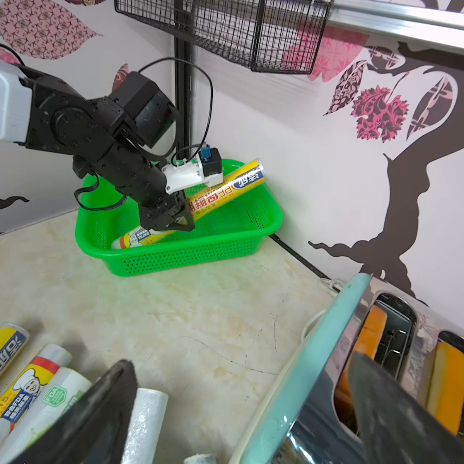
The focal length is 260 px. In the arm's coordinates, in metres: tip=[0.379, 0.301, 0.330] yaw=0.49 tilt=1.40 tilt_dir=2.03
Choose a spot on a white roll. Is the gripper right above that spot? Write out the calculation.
White roll: pixel (150, 401)
Going straight down, the gripper lands: below the image
Offset right in the image ≈ -0.065 m
Offset up in the image ≈ 0.071 m
Image right, in the arm's axes = (cos(yaw), sin(yaw)) = (cos(0.49), sin(0.49)) = (0.882, 0.471)
Image up, in the arm's axes = (-sin(yaw), cos(yaw)) = (-0.471, 0.882)
Move = offset right × image right + offset up × image up = -0.065 × (0.882, 0.471) + 0.071 × (-0.471, 0.882) = (-0.091, 0.032) m
Target = tip + move = (0.379, 0.301) + (-0.091, 0.032) = (0.288, 0.333) m
Distance to move = √((-0.091)² + 0.032²) = 0.096 m
Lined up (within 0.02 m)? 0.096 ≥ 0.02, so no
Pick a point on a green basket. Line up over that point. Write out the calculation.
Green basket: pixel (238, 242)
Going straight down, the gripper lands: below the image
Offset right in the image ≈ 0.028 m
Offset up in the image ≈ 0.337 m
Image right, in the arm's axes = (cos(yaw), sin(yaw)) = (cos(0.49), sin(0.49)) = (0.882, 0.471)
Image up, in the arm's axes = (-sin(yaw), cos(yaw)) = (-0.471, 0.882)
Move = offset right × image right + offset up × image up = 0.028 × (0.882, 0.471) + 0.337 × (-0.471, 0.882) = (-0.134, 0.310) m
Target = tip + move = (0.379, 0.301) + (-0.134, 0.310) = (0.245, 0.611) m
Distance to move = √((-0.134)² + 0.310²) = 0.338 m
Lined up already (within 0.02 m)? 0.338 ≥ 0.02, so no
